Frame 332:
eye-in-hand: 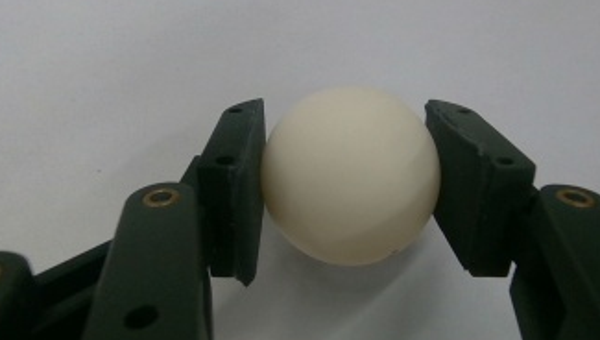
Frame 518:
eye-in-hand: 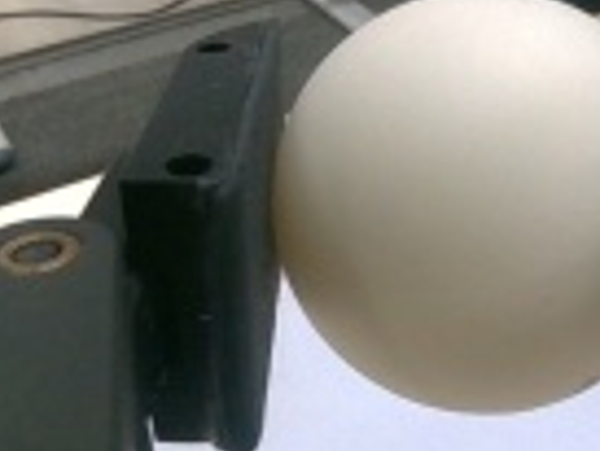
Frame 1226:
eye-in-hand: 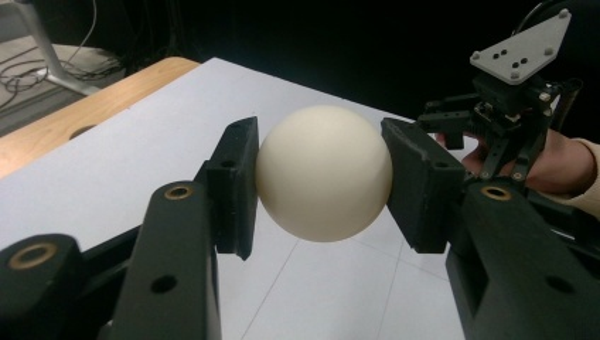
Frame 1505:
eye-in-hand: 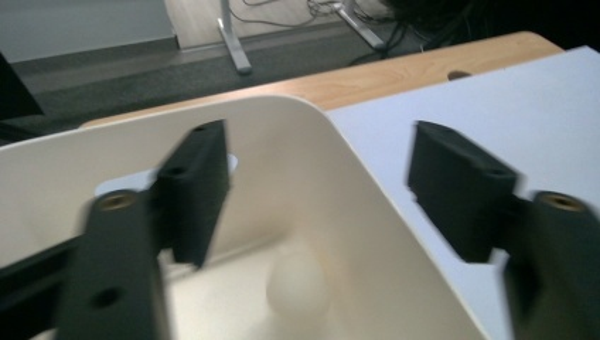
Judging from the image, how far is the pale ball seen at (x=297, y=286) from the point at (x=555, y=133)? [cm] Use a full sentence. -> The Euclidean distance from the pale ball seen at (x=297, y=286) to the point at (x=555, y=133) measures 38.3 cm.
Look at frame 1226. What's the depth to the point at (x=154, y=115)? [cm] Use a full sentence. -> From the lens, the point at (x=154, y=115) is about 41.7 cm away.
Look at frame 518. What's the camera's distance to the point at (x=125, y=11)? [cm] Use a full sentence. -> The estimated depth of the point at (x=125, y=11) from the camera is 206.6 cm.
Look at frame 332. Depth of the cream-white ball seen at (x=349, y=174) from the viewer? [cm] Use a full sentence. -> The z-distance from the camera to the cream-white ball seen at (x=349, y=174) is 7.3 cm.
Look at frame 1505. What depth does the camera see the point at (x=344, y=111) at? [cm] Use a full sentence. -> The range from the camera to the point at (x=344, y=111) is 39.0 cm.
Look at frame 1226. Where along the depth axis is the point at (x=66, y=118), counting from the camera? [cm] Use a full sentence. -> The point at (x=66, y=118) sits 43.1 cm from the camera.
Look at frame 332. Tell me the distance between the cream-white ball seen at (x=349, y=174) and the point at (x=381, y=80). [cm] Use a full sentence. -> The actual distance between the cream-white ball seen at (x=349, y=174) and the point at (x=381, y=80) is close to 6.6 cm.
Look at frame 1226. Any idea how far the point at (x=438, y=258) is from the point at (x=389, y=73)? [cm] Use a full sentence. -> Between the point at (x=438, y=258) and the point at (x=389, y=73), the distance is 94.8 cm.
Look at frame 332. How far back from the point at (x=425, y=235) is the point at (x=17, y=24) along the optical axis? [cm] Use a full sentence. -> The point at (x=17, y=24) sits deeper in the scene than the point at (x=425, y=235), by 2.2 cm.
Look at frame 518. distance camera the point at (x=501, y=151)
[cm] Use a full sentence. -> The camera is separated from the point at (x=501, y=151) by 9.3 cm.
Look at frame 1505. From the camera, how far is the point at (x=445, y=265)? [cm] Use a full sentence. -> The point at (x=445, y=265) sits 26.6 cm from the camera.
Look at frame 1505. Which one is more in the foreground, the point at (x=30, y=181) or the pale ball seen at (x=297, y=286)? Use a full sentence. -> From the camera's viewpoint, the closer of the point at (x=30, y=181) and the pale ball seen at (x=297, y=286) is the point at (x=30, y=181).
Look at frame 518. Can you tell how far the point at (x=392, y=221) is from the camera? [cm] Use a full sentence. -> Relative to the camera, the point at (x=392, y=221) sits at a depth of 9.4 cm.
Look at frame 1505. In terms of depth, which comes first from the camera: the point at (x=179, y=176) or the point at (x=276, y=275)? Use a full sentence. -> Of the point at (x=179, y=176) and the point at (x=276, y=275), nearest the camera position is the point at (x=179, y=176).
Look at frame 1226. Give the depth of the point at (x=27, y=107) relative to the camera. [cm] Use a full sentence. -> In camera coordinates, the point at (x=27, y=107) has a depth of 151.4 cm.
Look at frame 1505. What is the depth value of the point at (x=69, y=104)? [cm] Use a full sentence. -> The z-distance from the camera to the point at (x=69, y=104) is 132.8 cm.
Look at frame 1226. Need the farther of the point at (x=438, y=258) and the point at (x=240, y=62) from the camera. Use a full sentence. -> Between the point at (x=438, y=258) and the point at (x=240, y=62), the greater distance from the camera belongs to the point at (x=240, y=62).
